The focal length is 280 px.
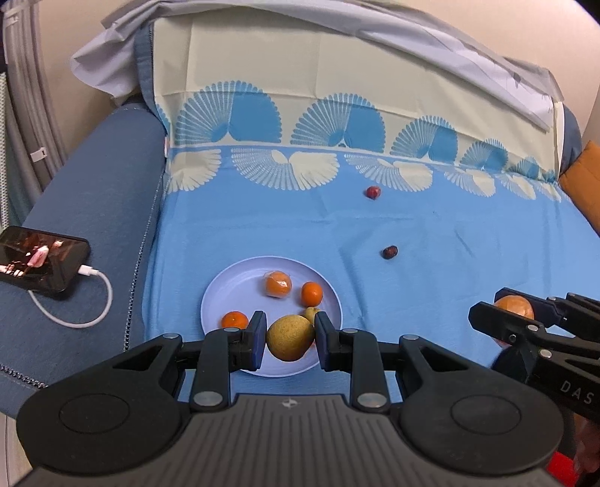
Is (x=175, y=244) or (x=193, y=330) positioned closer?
(x=193, y=330)

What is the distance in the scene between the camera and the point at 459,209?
63.7 cm

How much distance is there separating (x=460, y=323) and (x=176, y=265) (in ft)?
1.623

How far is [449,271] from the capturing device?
49.2 cm

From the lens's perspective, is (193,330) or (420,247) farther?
(420,247)

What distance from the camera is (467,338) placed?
389 millimetres

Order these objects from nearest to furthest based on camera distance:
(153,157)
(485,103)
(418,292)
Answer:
(418,292), (153,157), (485,103)

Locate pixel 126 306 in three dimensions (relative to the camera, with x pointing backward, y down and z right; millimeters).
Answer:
(-315, 73, -218)

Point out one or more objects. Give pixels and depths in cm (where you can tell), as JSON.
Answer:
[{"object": "phone", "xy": [41, 264]}, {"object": "small yellow fruit", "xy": [311, 313]}, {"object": "blue patterned cloth", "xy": [450, 262], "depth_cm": 50.8}, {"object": "pale lilac plate", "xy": [240, 277], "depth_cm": 42.6}, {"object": "orange cushion", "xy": [585, 180]}, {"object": "yellow-green pear", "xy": [290, 338], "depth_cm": 12.6}]

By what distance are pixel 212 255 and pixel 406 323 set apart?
339 mm

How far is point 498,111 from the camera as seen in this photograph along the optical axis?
2.278ft

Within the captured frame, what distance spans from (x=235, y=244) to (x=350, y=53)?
1.788 ft

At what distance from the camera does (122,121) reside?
483 mm

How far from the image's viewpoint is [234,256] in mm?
471

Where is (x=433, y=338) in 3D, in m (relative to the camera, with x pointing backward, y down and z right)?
(-0.389, 0.141, 0.225)

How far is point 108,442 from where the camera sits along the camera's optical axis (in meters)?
0.037

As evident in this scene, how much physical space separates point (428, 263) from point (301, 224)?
26.2cm

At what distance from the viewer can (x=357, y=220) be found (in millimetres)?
564
